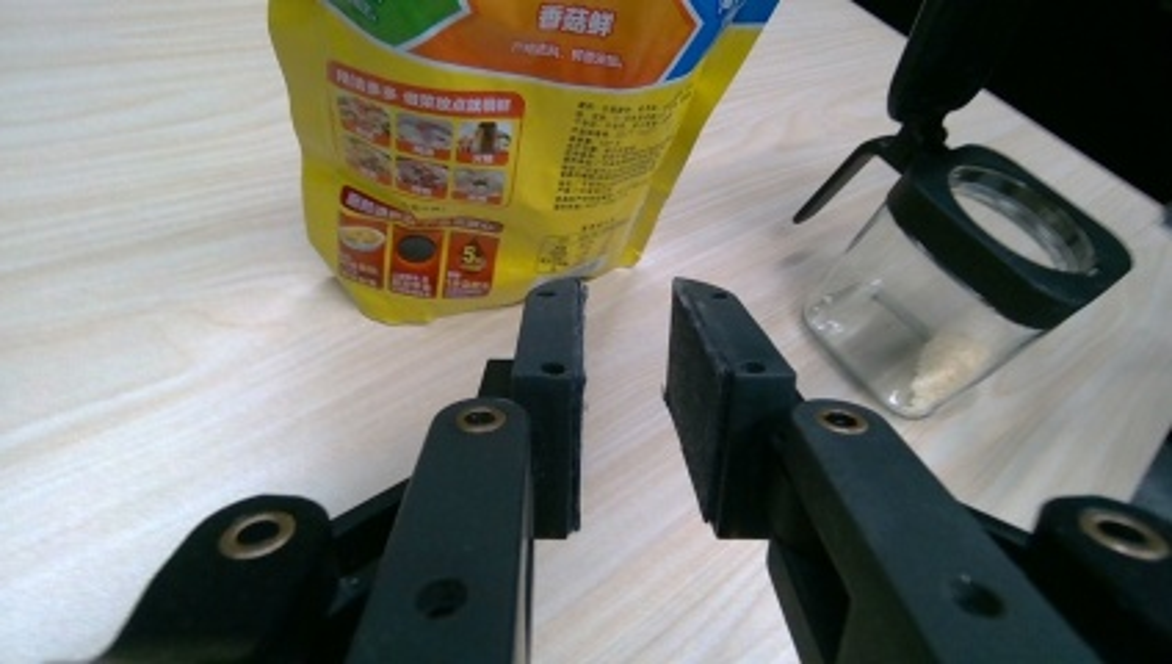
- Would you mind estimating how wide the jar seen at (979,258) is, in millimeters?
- About 71 mm, judging by the image.
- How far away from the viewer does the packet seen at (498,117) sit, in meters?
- I'd estimate 0.161 m.
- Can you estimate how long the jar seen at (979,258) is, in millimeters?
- Approximately 103 mm.
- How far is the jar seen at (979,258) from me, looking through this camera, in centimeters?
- 20.1 cm.
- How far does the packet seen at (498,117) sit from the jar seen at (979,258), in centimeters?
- 16.5 cm or so.
